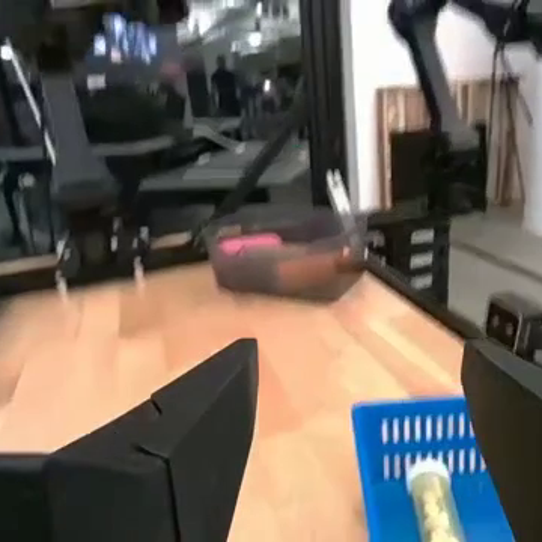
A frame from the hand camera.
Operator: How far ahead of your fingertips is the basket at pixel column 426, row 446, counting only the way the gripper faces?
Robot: approximately 18.4 cm
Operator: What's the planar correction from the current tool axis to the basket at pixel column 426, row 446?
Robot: 7.0 cm right, 17.5 cm down
